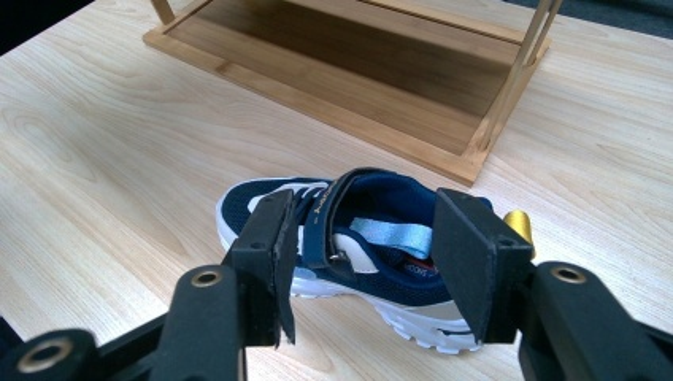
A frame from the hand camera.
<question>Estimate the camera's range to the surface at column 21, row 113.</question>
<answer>About 42.0 cm</answer>
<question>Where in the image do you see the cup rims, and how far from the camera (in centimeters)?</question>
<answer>Cup rims not visible</answer>
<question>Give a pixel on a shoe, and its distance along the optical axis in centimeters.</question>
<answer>column 357, row 194, 22.6 cm</answer>
